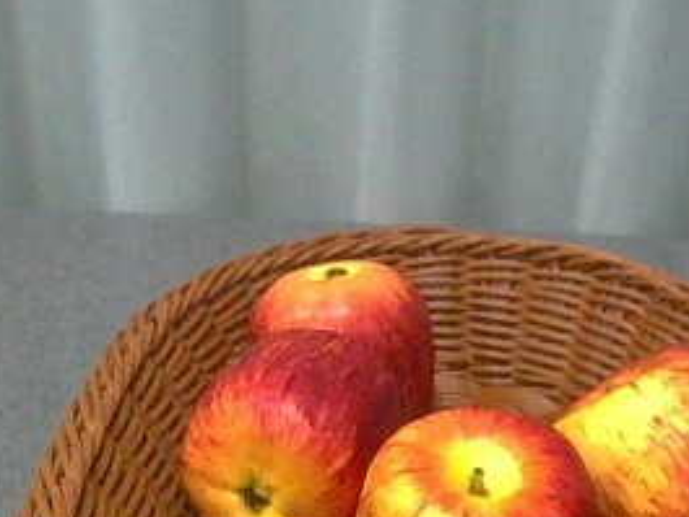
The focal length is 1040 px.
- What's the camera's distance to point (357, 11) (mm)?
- 643 millimeters
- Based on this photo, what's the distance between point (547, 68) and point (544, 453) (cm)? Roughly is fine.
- 43 centimeters
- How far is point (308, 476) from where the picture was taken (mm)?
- 294 millimeters
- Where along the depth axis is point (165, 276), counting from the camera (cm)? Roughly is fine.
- 59 centimeters
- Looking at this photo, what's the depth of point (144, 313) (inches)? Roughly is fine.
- 15 inches
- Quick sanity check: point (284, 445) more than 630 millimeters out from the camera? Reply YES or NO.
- NO
